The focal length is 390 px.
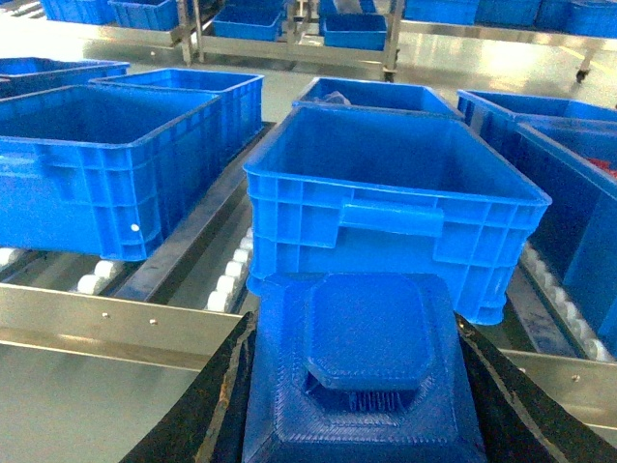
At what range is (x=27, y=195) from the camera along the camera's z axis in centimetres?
49.4

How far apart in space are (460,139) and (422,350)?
2.285 feet

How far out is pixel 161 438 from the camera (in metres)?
0.06

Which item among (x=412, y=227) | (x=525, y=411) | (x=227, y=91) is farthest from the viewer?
(x=227, y=91)

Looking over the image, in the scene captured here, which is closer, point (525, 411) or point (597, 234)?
point (525, 411)

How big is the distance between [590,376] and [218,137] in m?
0.74

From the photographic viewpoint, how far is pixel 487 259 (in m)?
0.42

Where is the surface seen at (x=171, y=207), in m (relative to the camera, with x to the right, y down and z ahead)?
(-0.208, -0.036, 0.598)

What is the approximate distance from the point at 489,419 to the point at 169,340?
0.45m

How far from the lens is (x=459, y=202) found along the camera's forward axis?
0.39 metres

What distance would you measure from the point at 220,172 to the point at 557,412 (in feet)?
2.74

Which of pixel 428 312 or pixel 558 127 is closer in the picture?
pixel 428 312

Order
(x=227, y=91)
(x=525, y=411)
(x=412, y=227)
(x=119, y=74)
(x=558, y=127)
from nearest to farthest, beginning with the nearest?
(x=525, y=411), (x=412, y=227), (x=558, y=127), (x=227, y=91), (x=119, y=74)

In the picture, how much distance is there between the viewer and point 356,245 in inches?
16.82

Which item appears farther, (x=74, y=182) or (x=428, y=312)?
(x=74, y=182)

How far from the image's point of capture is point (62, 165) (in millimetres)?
469

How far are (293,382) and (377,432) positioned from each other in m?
0.02

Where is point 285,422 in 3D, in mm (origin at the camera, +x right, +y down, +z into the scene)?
(-4, 33, 66)

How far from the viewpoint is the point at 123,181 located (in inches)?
18.96

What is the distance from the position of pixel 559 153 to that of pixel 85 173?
64.8 centimetres

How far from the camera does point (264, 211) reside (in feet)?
1.39

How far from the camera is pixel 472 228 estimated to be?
399 millimetres

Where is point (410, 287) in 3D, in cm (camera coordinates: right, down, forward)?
(2.1, 1.2, 8.1)
